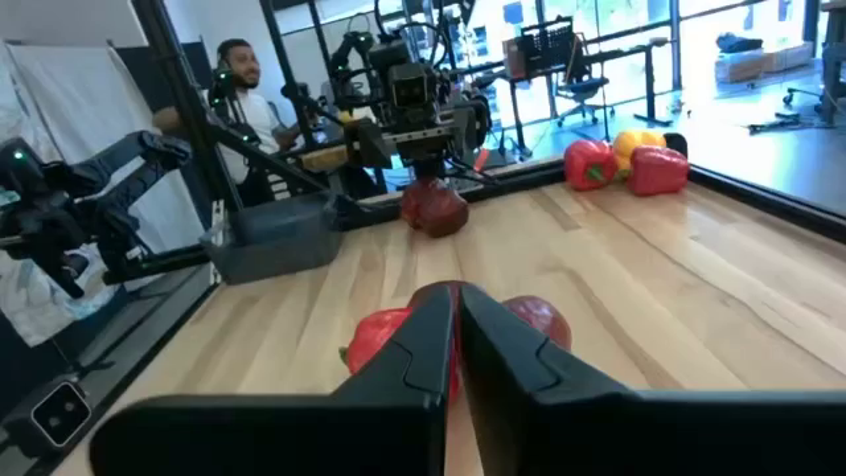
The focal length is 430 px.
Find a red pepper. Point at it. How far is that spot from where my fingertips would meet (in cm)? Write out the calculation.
Where the fingertips would meet: pixel (462, 310), depth ~ 10.9 cm
Red pepper: pixel (658, 164), depth ~ 59.3 cm
Ahead = object depth - fingertip depth = 59.3 - 10.9 = 48.4 cm
Right of the fingertips ~ 32.2 cm
Down from the fingertips ~ -12.0 cm
Distance = sqrt(ahead**2 + right**2 + down**2) = sqrt(48.4**2 + 32.2**2 + (-12.0)**2) = 59.4 cm
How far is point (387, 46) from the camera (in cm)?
57.4
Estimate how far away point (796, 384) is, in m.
0.274
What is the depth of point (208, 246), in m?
0.641
